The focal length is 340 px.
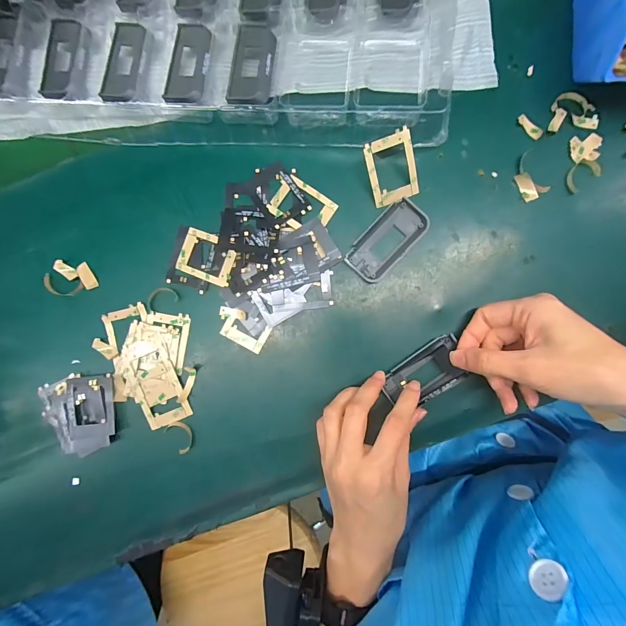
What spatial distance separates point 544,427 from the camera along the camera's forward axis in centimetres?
39.2

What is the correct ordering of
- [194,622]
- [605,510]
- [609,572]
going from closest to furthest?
[609,572]
[605,510]
[194,622]

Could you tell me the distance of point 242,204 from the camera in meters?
0.301

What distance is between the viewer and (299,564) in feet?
0.898

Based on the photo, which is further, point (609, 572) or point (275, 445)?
point (275, 445)

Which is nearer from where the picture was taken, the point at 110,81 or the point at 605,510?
the point at 605,510

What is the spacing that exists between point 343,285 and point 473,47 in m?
0.242

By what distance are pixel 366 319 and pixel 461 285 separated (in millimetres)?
88

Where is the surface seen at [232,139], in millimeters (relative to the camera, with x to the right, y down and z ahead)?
(-72, -157, 305)

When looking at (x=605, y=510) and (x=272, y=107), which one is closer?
(x=605, y=510)

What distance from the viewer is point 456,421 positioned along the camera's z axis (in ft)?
0.960

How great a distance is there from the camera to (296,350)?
0.990ft

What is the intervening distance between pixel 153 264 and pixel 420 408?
0.267 meters

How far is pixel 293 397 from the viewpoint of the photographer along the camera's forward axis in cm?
30.2

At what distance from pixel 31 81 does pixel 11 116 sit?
38mm

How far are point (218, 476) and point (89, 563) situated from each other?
142 millimetres

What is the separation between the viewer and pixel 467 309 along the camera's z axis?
294 mm

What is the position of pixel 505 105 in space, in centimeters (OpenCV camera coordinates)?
(17.1, -18.3, 29.9)

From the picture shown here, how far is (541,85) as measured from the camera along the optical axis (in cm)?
29.6

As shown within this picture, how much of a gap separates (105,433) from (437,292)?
31.8 centimetres

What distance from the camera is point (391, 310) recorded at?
0.300m

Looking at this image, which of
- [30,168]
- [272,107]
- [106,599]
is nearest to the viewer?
[272,107]

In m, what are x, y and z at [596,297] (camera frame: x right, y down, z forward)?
(0.251, -0.014, 0.298)
